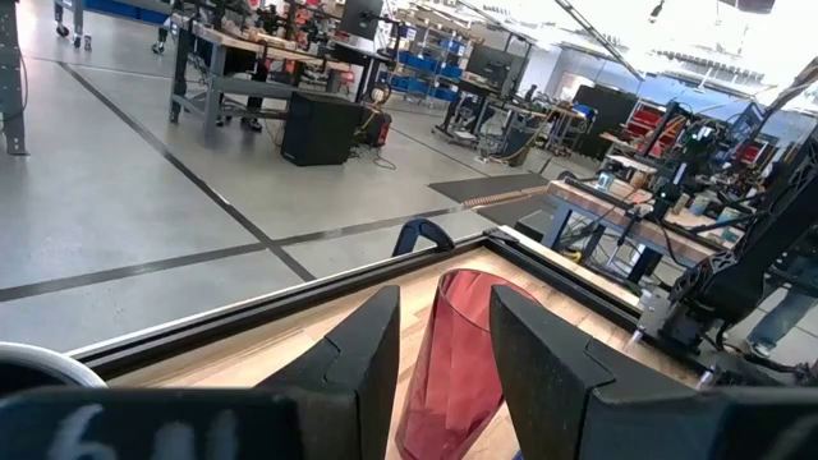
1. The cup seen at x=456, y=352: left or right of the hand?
Right
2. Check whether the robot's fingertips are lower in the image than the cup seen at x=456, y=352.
No
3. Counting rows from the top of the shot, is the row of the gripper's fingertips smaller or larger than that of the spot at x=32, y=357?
Smaller
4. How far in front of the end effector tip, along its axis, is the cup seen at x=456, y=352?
5.8 inches
